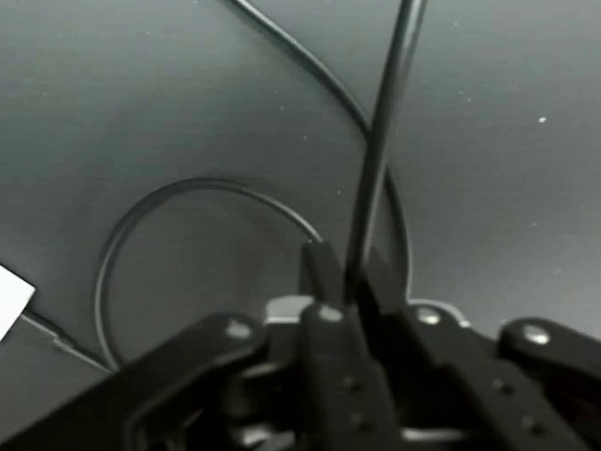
In this image, the depth of pixel (178,178) is roughly 31.3 centimetres.
Weighing pixel (262,349) against pixel (434,30) for camera distance, the nearer is pixel (262,349).
The depth of pixel (521,309) is 35.8 centimetres.
In camera coordinates, pixel (506,241) has a depth of 34.3 centimetres.
The camera sees pixel (487,93) at a depth of 31.3 centimetres.
The direct distance between pixel (521,309) and pixel (506,241) works out to 4.1 centimetres.
By my estimate, pixel (440,45) is 30.3 centimetres from the camera.
